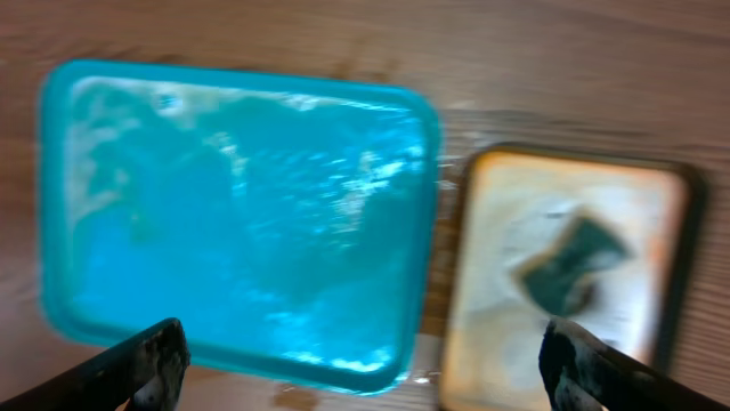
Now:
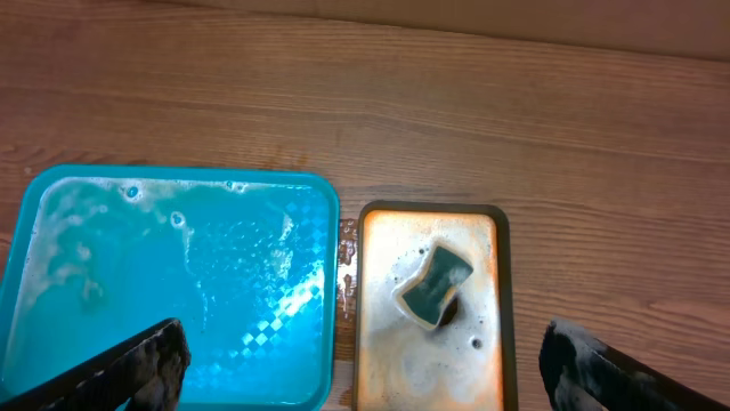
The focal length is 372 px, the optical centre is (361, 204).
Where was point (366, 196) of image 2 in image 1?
[479, 126]
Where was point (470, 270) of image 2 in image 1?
[624, 253]
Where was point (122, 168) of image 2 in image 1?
[150, 67]
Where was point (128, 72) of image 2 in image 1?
out of view
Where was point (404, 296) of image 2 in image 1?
[522, 275]
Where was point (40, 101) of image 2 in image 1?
out of view
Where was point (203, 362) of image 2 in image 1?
[263, 315]
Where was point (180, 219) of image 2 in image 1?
[228, 143]
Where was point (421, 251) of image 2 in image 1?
[554, 216]
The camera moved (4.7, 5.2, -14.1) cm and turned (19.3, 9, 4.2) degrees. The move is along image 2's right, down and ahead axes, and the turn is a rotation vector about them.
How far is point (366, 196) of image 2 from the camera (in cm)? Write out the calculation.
Same point in image 1: (479, 126)
Lens distortion: small
Corrected for the turn = (479, 126) rotated by (-19.3, -9, -4.2) degrees = (414, 247)
Parallax in y = 247 − 196 = 51 px
Pixels from centre = 247 − 204 = 43 px
Depth = (focal length × move down − pixels from centre × move ahead) ÷ parallax = (372 × 5.2 − 43 × (-14.1)) ÷ 51 = (1934.4 − (-606.3)) ÷ 51 = 2540.7 ÷ 51 = 49.8 cm
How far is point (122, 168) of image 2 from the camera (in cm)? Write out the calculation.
Same point in image 1: (150, 67)
Lens distortion: small
Corrected for the turn = (150, 67) rotated by (-19.3, -9, -4.2) degrees = (75, 209)
Parallax in x = 75 − 122 = -47 px
Pixels from centre = 75 − 361 = -286 px
Depth = (focal length × move right − pixels from centre × move ahead) ÷ parallax = (372 × 4.7 − (-286) × (-14.1)) ÷ (-47) = (1748.4 − 4032.6) ÷ (-47) = -2284.2 ÷ (-47) = 48.6 cm
